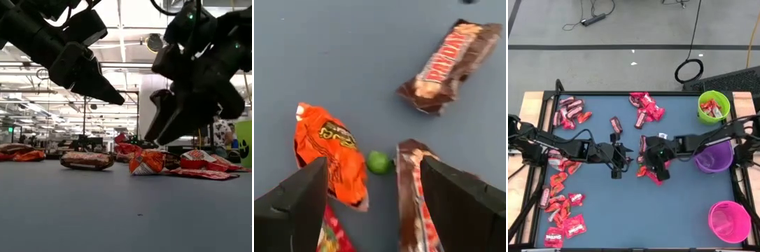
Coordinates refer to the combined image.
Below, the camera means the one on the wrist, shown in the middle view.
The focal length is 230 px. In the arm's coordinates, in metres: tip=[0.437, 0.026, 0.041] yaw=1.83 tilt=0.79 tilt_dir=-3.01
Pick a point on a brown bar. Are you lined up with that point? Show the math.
Brown bar: at (411, 196)
Going straight down, the gripper lands at: (368, 173)
Gap right in the picture ≈ 0.022 m
Gap up in the picture ≈ -0.012 m
Picture right, in the arm's axes = (cos(yaw), sin(yaw)) = (cos(1.83), sin(1.83)) = (-0.256, 0.967)
Picture up, in the arm's axes = (-sin(yaw), cos(yaw)) = (-0.967, -0.256)
Move = gap right * picture right + gap up * picture up = 0.022 * (-0.256, 0.967) + (-0.012) * (-0.967, -0.256) = (0.006, 0.024) m
Goal = tip + move = (0.437, 0.026) + (0.006, 0.024) = (0.443, 0.050) m
Length of the move = sqrt(0.006^2 + 0.024^2) = 0.025 m
Lined up (within 0.02 m)? 0.025 >= 0.02, so no
